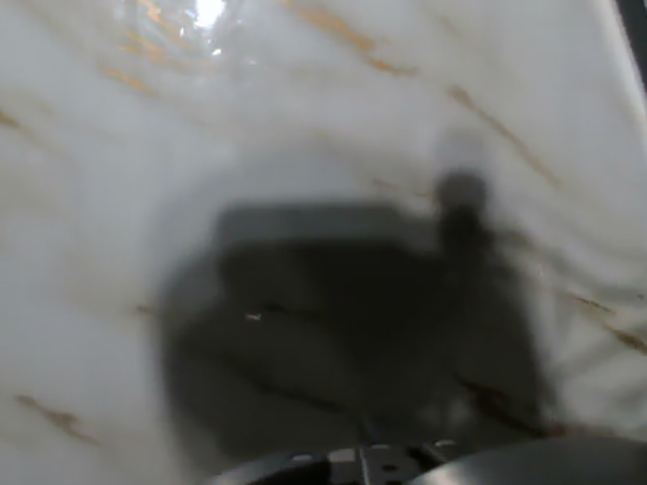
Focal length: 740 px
Range to the spot at pixel [129, 71]? approximately 38.7 centimeters
Range to the spot at pixel [134, 423]? approximately 42.6 centimeters
Range to the spot at pixel [170, 286]? approximately 41.3 centimeters
Range to the spot at pixel [223, 286]? approximately 41.8 centimeters
Range to the spot at pixel [593, 302]? approximately 45.3 centimeters
Range to the spot at pixel [330, 380]? approximately 43.9 centimeters
I need to know: is the spot at pixel [89, 235] over 20 centimeters from the camera? yes
Between the spot at pixel [593, 302] and the spot at pixel [170, 286], how far is it? approximately 24.6 centimeters
